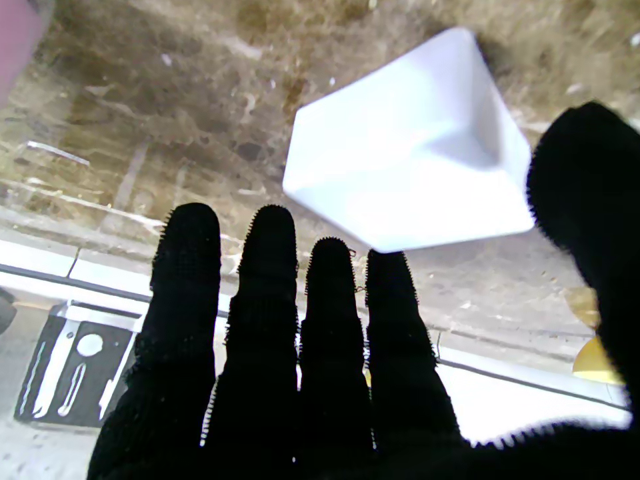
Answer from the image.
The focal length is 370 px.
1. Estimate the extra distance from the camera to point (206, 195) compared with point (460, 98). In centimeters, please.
Along the optical axis, point (206, 195) is offset behind point (460, 98) by 11.6 centimetres.
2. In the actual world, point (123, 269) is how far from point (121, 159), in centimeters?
A straight line from point (123, 269) to point (121, 159) would be 24.6 centimetres long.
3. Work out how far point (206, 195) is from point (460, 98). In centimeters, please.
The distance from point (206, 195) to point (460, 98) is 14.7 centimetres.
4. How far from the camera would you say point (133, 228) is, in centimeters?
Measured from the camera, point (133, 228) is 25.6 centimetres away.
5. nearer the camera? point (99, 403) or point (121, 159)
Of point (99, 403) and point (121, 159), the camera is closer to point (121, 159).
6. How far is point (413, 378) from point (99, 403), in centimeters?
The Euclidean distance from point (413, 378) to point (99, 403) measures 33.2 centimetres.
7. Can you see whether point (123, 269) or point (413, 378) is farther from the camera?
Of point (123, 269) and point (413, 378), the one farther from the camera is point (123, 269).
